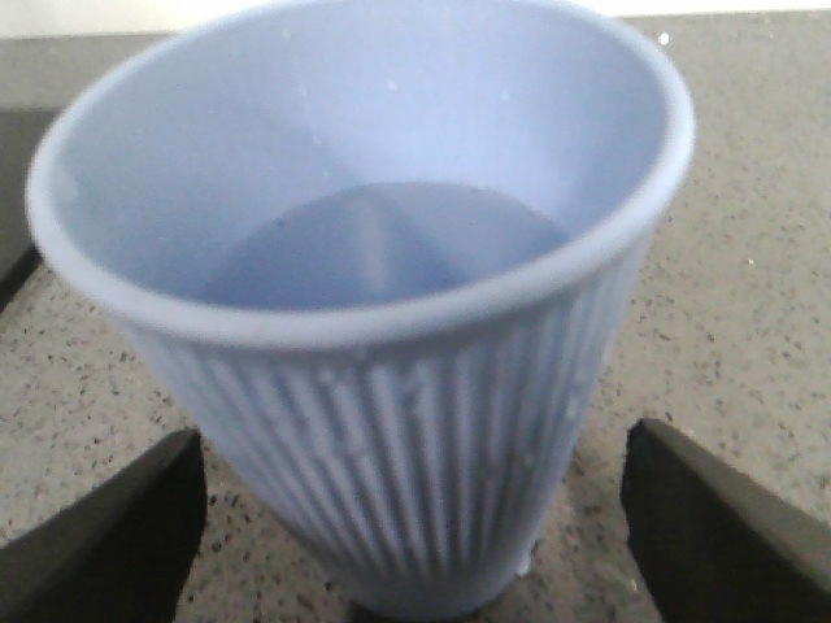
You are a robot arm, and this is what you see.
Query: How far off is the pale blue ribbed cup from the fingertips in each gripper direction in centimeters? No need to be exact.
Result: 0 centimetres to the left, then 3 centimetres up, then 4 centimetres back
